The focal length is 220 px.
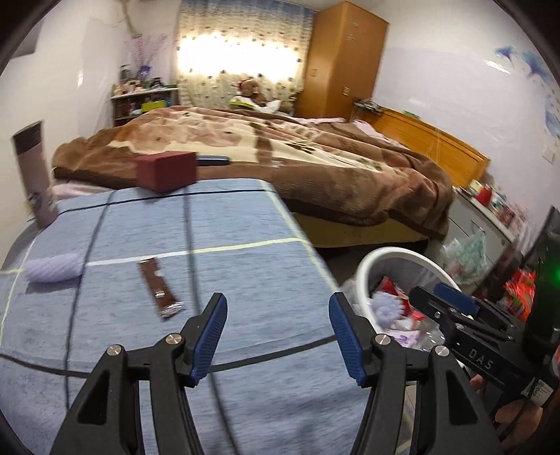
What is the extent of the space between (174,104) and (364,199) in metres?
2.139

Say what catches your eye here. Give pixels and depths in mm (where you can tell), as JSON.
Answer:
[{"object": "brown wrapper", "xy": [160, 288], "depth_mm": 209}, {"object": "blue-grey cloth", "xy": [244, 224], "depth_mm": 327}, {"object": "lilac ribbed wad", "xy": [54, 267]}]

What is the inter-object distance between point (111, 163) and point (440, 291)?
802mm

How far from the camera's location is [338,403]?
149 millimetres

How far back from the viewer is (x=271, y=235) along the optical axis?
315 mm

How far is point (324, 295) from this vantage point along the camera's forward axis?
0.811 ft

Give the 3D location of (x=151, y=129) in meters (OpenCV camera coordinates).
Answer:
(-0.538, -0.477, 0.714)

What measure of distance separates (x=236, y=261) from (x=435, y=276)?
35.8cm

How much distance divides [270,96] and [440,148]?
1.961 m

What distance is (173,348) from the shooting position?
68 mm

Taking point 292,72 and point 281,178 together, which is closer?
point 281,178

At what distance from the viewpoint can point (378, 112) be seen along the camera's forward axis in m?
1.557

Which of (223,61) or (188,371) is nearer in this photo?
(188,371)

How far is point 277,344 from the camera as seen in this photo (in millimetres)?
193

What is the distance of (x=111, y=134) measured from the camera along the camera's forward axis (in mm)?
597

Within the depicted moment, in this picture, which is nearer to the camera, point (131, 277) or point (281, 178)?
point (131, 277)

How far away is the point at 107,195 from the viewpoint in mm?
325

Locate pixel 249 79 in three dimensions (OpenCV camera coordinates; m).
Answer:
(-0.329, -1.893, 1.980)
